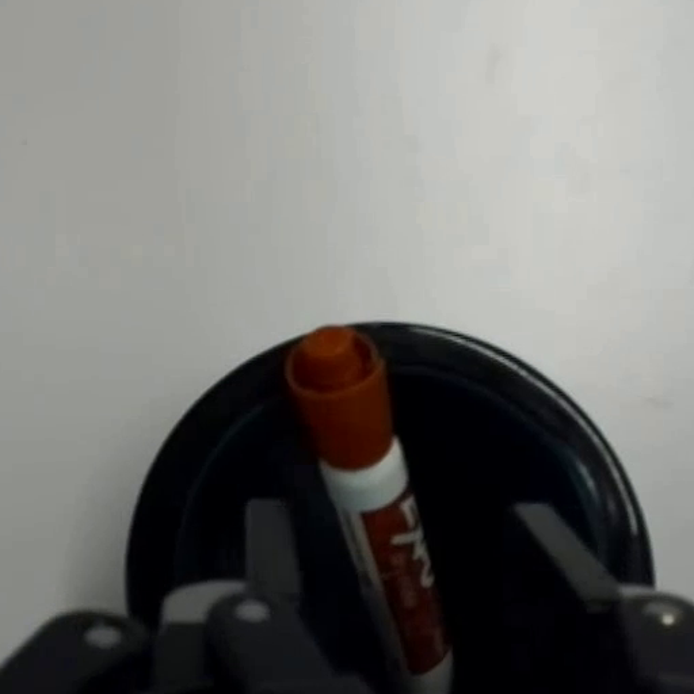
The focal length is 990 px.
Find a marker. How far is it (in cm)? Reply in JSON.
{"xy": [336, 372], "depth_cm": 18.1}
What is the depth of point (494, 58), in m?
0.292
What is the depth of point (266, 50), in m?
0.298
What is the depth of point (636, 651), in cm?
11.8
